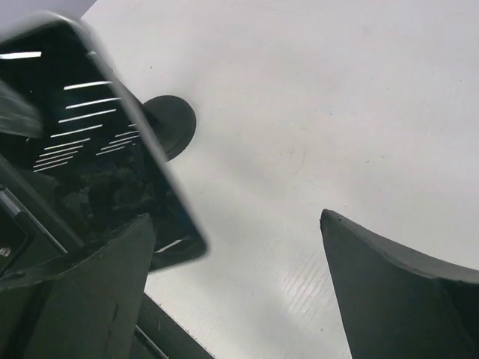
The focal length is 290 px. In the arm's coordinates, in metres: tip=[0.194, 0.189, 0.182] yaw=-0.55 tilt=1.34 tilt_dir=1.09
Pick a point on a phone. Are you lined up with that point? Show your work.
Phone: at (90, 175)
Going straight down, the gripper lands at: (288, 269)
Offset right in the image ≈ -0.066 m
Offset up in the image ≈ 0.018 m
Image right, in the arm's axes = (cos(yaw), sin(yaw)) = (cos(-0.55), sin(-0.55)) = (0.853, -0.523)
Image up, in the arm's axes = (-sin(yaw), cos(yaw)) = (0.523, 0.853)
Move = offset right × image right + offset up × image up = -0.066 × (0.853, -0.523) + 0.018 × (0.523, 0.853) = (-0.047, 0.050) m
Goal = tip + move = (0.194, 0.189) + (-0.047, 0.050) = (0.147, 0.239) m
Length of the move = √((-0.047)² + 0.050²) = 0.069 m
Lined up (within 0.02 m)? 0.069 ≥ 0.02, so no
